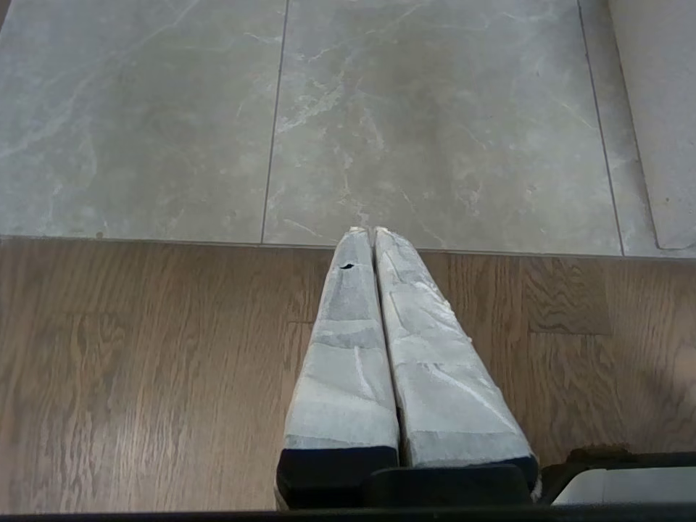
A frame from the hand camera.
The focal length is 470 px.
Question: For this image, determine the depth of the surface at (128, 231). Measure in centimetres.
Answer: Maybe 81.1 centimetres.

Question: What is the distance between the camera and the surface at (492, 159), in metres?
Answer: I'd estimate 0.877 metres.

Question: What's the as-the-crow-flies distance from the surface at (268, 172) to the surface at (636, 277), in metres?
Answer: Just about 0.660 metres.

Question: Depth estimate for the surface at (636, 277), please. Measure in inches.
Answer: Roughly 31.5 inches.

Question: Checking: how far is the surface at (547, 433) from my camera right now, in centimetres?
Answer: Approximately 71.2 centimetres.

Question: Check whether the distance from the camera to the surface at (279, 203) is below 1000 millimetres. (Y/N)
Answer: Y.

